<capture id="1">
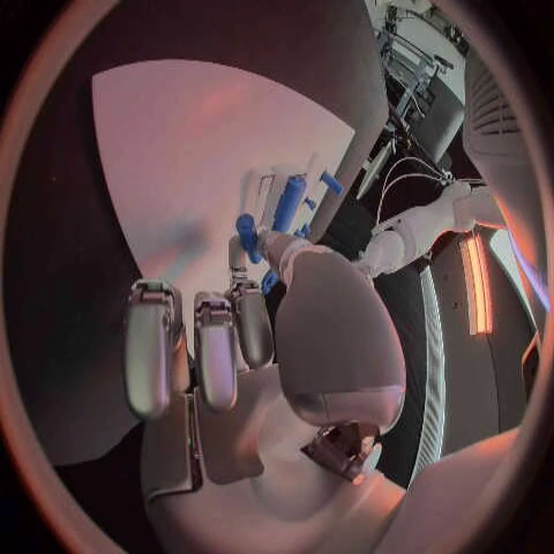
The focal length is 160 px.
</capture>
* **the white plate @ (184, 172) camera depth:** 82 mm.
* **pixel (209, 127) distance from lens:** 76 mm.
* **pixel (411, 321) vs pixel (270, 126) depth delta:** 1370 mm.
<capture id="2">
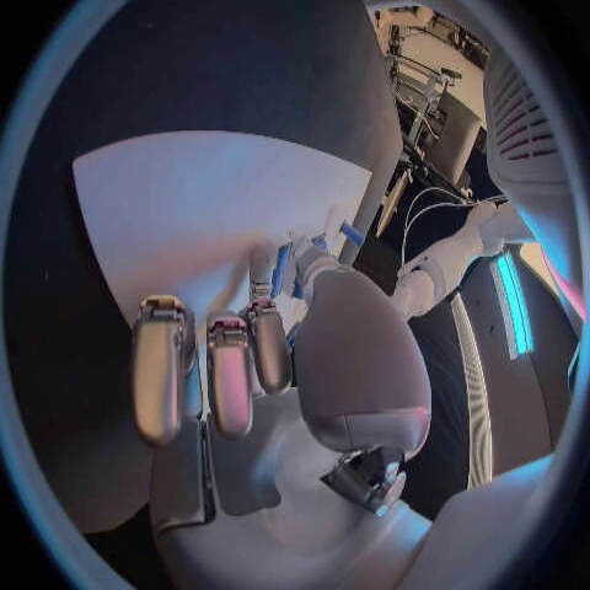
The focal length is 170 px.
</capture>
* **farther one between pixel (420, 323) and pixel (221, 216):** Pixel (420, 323).
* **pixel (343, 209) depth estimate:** 246 mm.
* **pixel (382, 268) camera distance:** 1927 mm.
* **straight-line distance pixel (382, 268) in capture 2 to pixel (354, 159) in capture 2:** 2048 mm.
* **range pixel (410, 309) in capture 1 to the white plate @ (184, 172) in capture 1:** 2428 mm.
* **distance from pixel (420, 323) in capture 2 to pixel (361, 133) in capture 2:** 1996 mm.
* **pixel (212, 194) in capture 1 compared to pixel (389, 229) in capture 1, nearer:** Pixel (212, 194) in capture 1.
